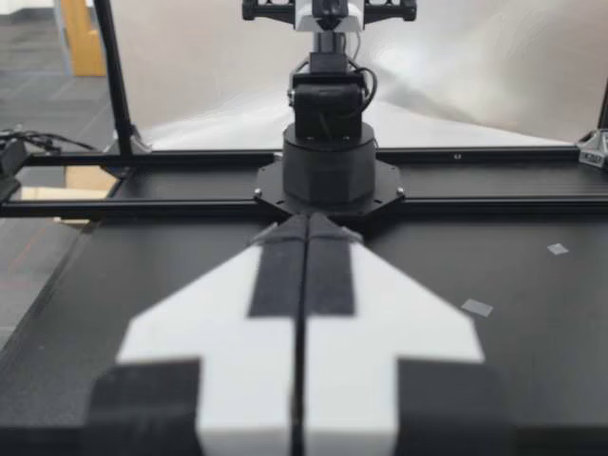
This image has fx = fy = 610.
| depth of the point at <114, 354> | 0.59 metres |
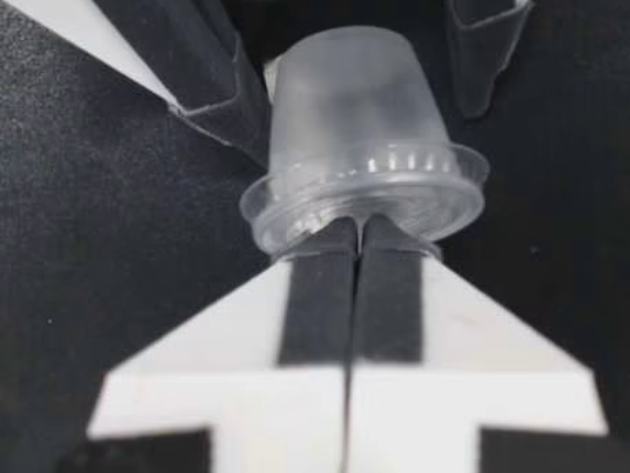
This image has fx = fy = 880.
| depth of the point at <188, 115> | 0.16 metres |
